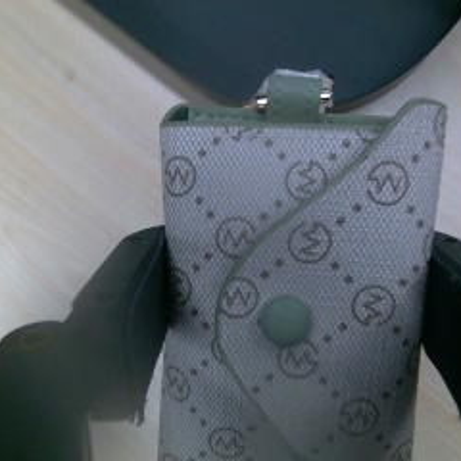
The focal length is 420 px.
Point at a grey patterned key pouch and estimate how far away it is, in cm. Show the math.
Position in the image: (302, 187)
Opposite edges: (171, 265), (424, 267)
Apparent span = √((424 − 171)² + (267 − 265)²) = 253 px
True span ≈ 4.9 cm
Distance = focal length × true span ÷ apparent span = 420 × 4.9 ÷ 253 = 8.1 cm
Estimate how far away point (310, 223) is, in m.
0.075
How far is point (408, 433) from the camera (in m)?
0.086
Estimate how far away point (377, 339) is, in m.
0.079
